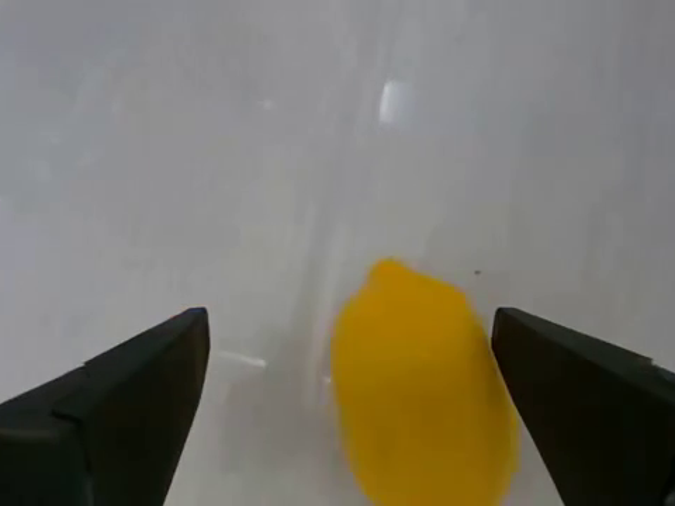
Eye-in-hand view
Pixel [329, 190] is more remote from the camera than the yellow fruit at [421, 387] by 1.4 inches.
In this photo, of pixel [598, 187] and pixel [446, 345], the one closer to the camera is pixel [446, 345].
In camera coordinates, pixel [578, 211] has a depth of 6.1 inches.
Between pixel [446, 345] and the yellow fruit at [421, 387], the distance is 0.6 inches.
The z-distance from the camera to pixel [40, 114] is 7.1 inches.
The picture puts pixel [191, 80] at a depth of 7.0 inches.
